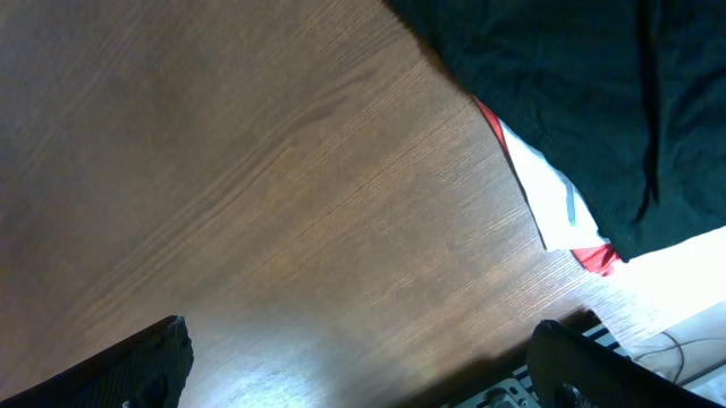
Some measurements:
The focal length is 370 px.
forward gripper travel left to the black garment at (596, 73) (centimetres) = 23.5
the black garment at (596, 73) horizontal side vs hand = right
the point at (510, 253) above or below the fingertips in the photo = above
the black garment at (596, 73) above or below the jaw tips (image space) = above
